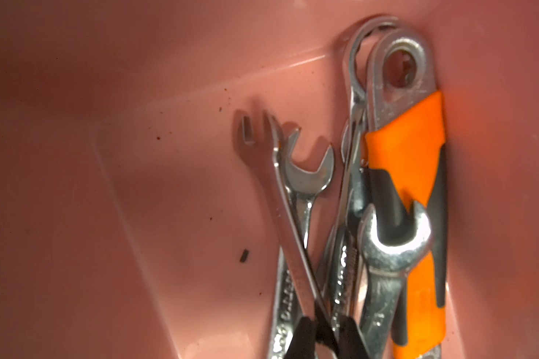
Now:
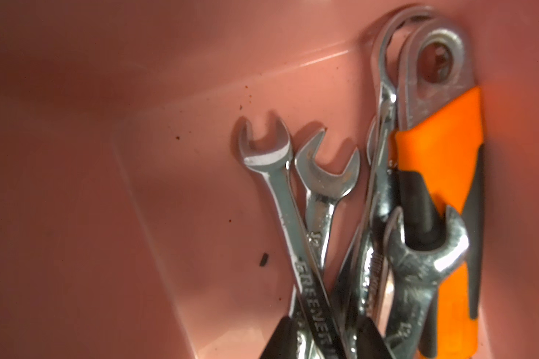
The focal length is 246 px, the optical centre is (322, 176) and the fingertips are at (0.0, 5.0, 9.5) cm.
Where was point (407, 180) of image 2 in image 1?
[376, 177]
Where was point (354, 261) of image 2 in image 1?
[331, 255]
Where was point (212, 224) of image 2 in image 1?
[194, 223]
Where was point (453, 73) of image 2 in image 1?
[416, 79]
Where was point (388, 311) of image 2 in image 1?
[363, 303]
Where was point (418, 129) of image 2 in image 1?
[385, 130]
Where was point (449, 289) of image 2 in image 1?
[417, 279]
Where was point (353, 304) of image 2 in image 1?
[330, 296]
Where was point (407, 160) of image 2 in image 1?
[376, 159]
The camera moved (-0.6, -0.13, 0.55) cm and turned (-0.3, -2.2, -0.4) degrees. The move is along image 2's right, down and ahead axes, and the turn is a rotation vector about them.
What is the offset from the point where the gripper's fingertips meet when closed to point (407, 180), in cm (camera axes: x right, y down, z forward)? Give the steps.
Match in image 1: (376, 177)
Lens distortion: small
Corrected for the turn = (376, 177) rotated by (0.3, 2.2, 0.4) degrees = (386, 176)
Shift in x = 386 - 407 = -21 px
Pixels from centre = 386 - 322 = 64 px
Depth = (focal length · move right - pixels from centre · move ahead) / shift = (246 · (-0.6) - 64 · 0.55) / (-21) = (-147.6 - 35.2) / (-21) = -182.8 / (-21) = 8.7 cm
Right of the camera = (x - centre x) · depth / focal length = (407 - 322) · 8.7 / 246 = 3.0 cm
Down from the camera = (y - centre y) · depth / focal length = (180 - 176) · 8.7 / 246 = 0.1 cm
Offset = (right, down, depth) - fingertips = (3.0, 0.1, 8.7) - (0.0, 5.0, 9.5) = (3.0, -4.9, -0.8) cm
Is that point where the fingertips would close? no
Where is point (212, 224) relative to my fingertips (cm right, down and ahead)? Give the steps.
Match in image 1: (194, 223)
Lens distortion: small
Corrected for the turn = (194, 223) rotated by (0.3, 2.2, 0.4) degrees = (206, 220)
Shift in x = 206 - 212 = -6 px, too small to triangulate
Depth by eye ≈ 10.9 cm
Right of the camera = (x - centre x) · depth / focal length = (212 - 322) · 10.9 / 246 = -4.9 cm
Down from the camera = (y - centre y) · depth / focal length = (224 - 176) · 10.9 / 246 = 2.1 cm
Offset = (right, down, depth) - fingertips = (-4.9, 2.1, 10.9) - (0.0, 5.0, 9.5) = (-4.9, -2.9, 1.4) cm
Is that point where the fingertips would close? no
